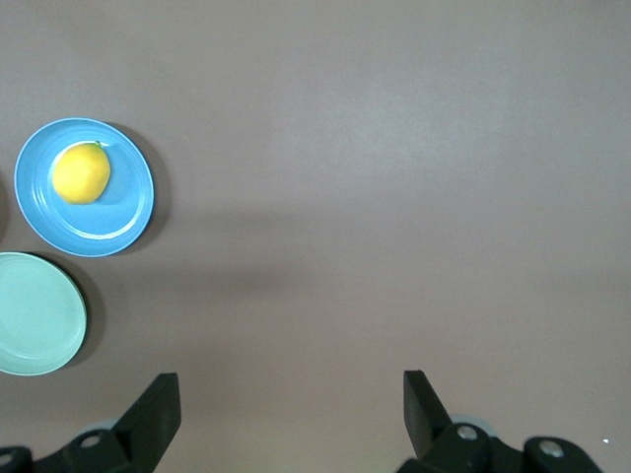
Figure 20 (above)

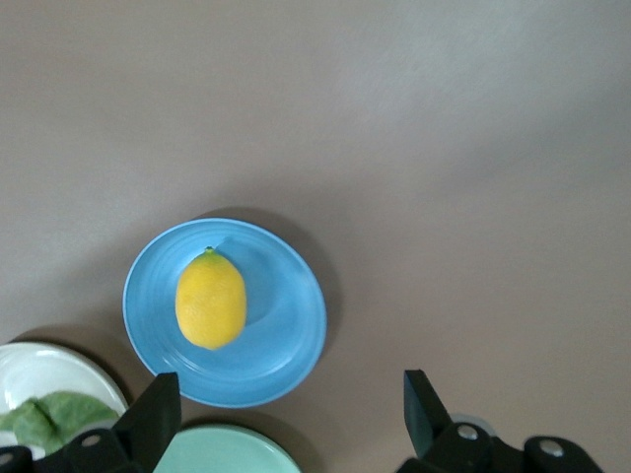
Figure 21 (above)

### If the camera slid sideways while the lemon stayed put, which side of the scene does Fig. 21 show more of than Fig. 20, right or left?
Left.

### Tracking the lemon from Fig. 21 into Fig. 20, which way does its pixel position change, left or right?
Left.

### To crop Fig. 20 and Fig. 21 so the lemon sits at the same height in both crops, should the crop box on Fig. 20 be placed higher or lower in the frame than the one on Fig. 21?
Higher.

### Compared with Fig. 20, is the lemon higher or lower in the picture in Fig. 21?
Lower.

